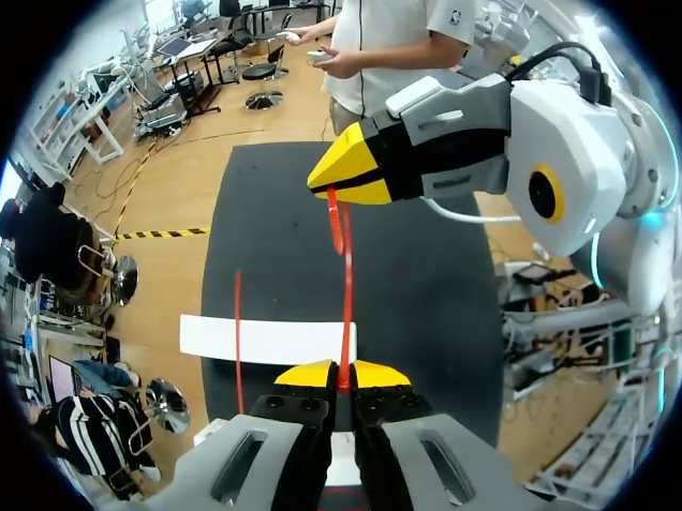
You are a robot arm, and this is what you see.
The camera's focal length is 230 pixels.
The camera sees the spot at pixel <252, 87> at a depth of 184 cm.
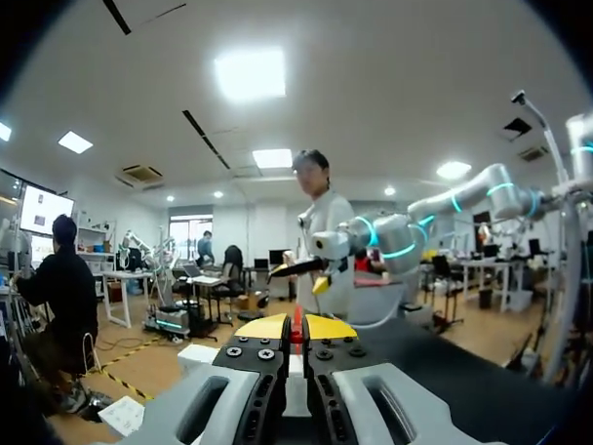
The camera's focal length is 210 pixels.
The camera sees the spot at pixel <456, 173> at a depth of 351 cm.
